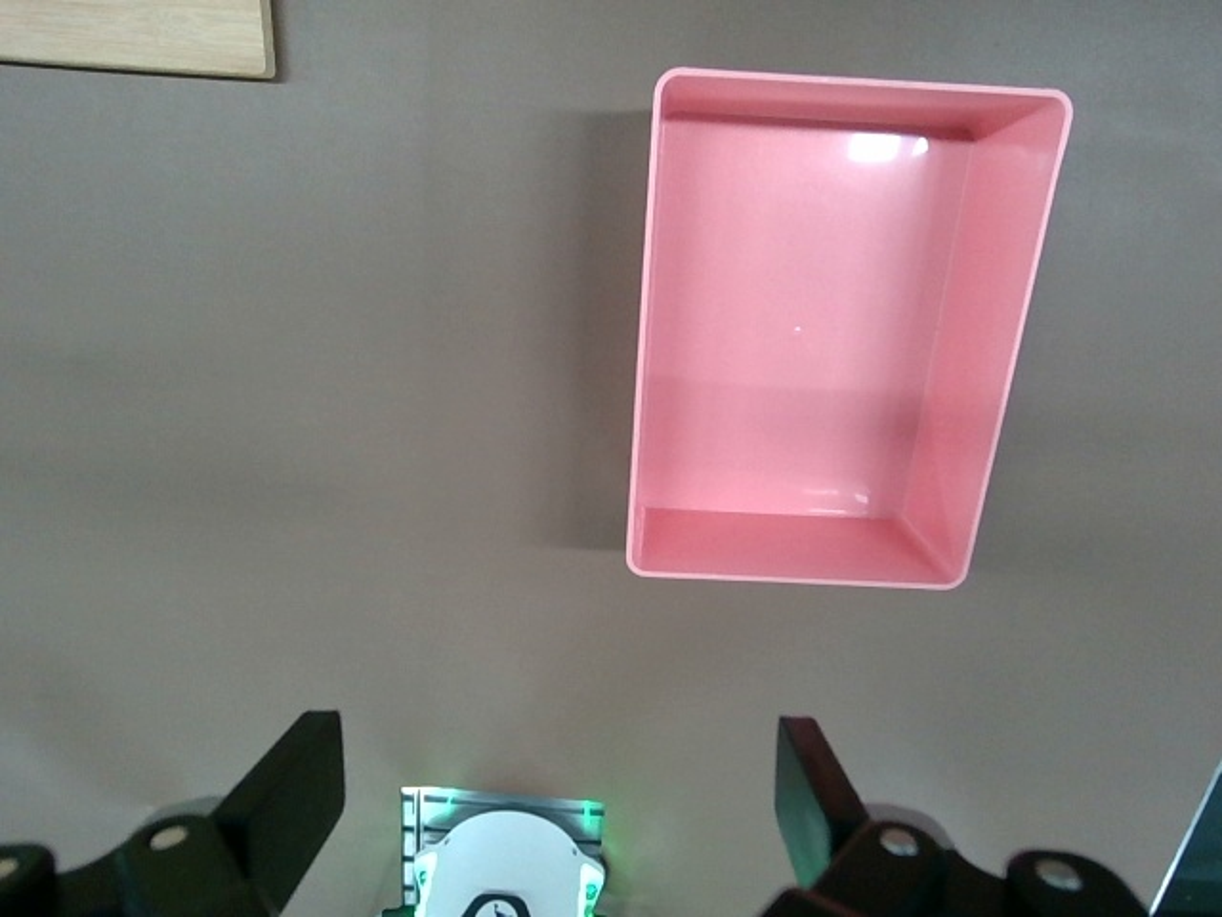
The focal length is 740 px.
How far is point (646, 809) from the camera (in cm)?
71.0
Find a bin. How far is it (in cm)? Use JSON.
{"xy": [842, 325], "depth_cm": 55.4}
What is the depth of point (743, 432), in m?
0.582
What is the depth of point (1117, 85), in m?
0.500
